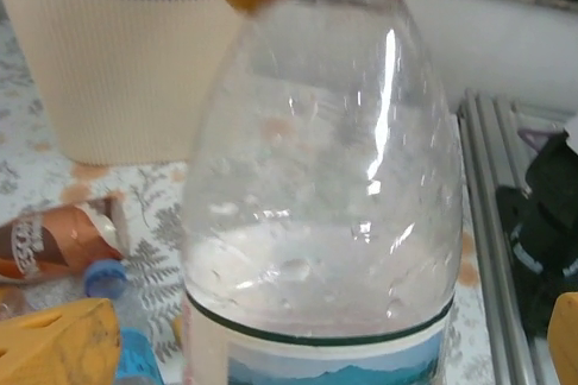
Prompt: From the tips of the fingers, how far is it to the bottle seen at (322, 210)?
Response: Estimated at 2.8 centimetres.

